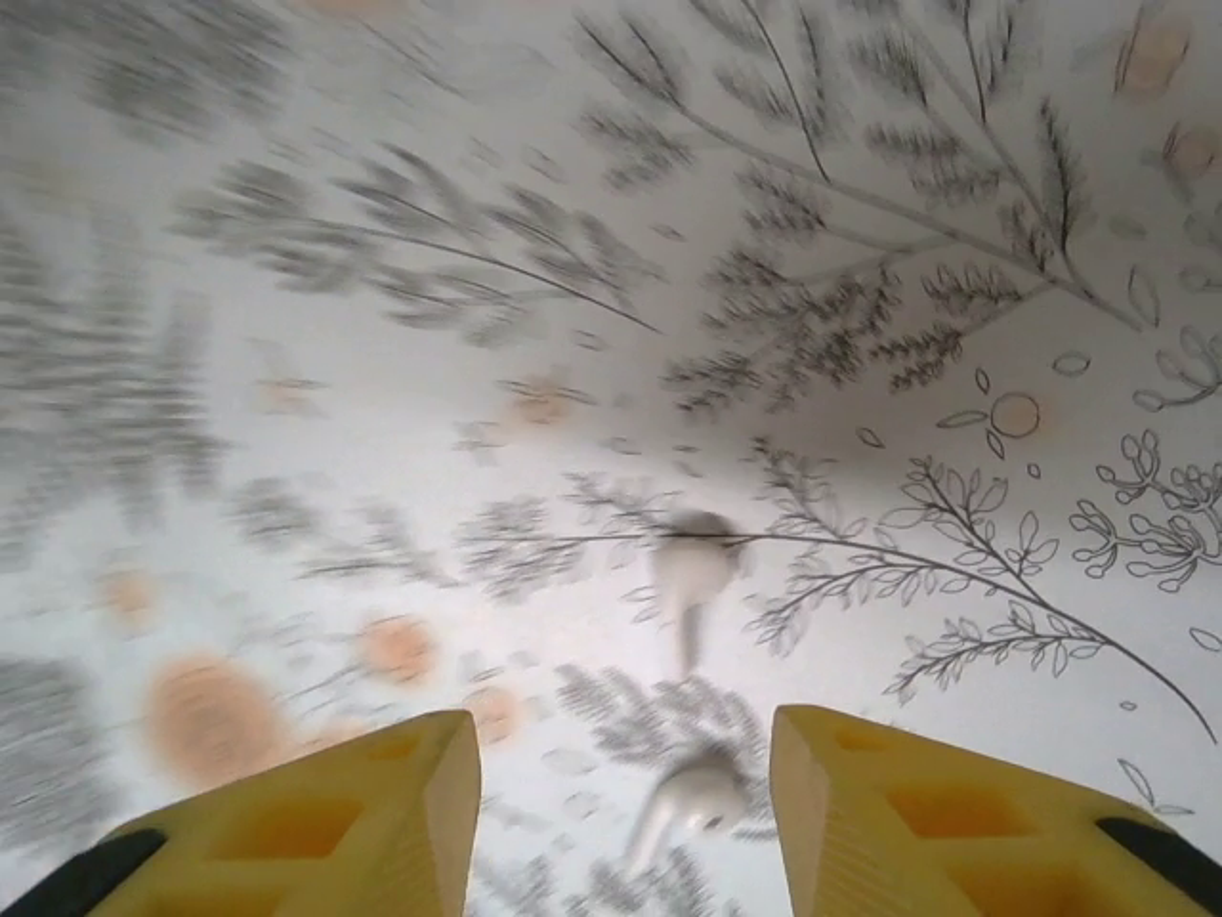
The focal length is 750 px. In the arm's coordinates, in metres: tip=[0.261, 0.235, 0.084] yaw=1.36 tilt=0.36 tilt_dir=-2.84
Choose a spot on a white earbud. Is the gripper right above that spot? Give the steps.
White earbud: at (701, 797)
Going straight down, the gripper lands at: (681, 581)
Gap right in the picture ≈ 0.004 m
Gap up in the picture ≈ -0.051 m
Picture right, in the arm's axes = (cos(yaw), sin(yaw)) = (cos(1.36), sin(1.36)) = (0.209, 0.978)
Picture up, in the arm's axes = (-sin(yaw), cos(yaw)) = (-0.978, 0.209)
Move = gap right × picture right + gap up × picture up = 0.004 × (0.209, 0.978) + (-0.051) × (-0.978, 0.209) = (0.051, -0.007) m
Target = tip + move = (0.261, 0.235) + (0.051, -0.007) = (0.312, 0.228) m
Distance to move = √(0.051² + (-0.007)²) = 0.051 m
Lined up (within 0.02 m)? 0.051 ≥ 0.02, so no
